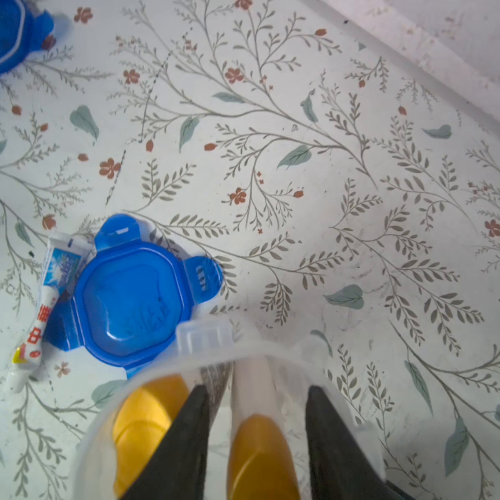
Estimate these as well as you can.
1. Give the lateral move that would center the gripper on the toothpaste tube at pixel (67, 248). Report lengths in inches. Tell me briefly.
Something like 5.6 in to the left.
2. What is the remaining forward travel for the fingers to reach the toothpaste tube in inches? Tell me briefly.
That'd be 4.7 in.
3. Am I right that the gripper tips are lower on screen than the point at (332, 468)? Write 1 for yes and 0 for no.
0.
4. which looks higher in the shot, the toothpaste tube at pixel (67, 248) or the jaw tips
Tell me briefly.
The toothpaste tube at pixel (67, 248) is higher in the shot.
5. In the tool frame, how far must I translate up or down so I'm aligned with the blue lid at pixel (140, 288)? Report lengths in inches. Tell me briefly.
Go 1.4 in down.
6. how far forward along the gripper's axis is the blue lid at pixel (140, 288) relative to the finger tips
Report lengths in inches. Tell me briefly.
Around 4.5 in to go.
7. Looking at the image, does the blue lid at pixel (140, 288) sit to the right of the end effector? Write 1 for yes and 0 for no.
0
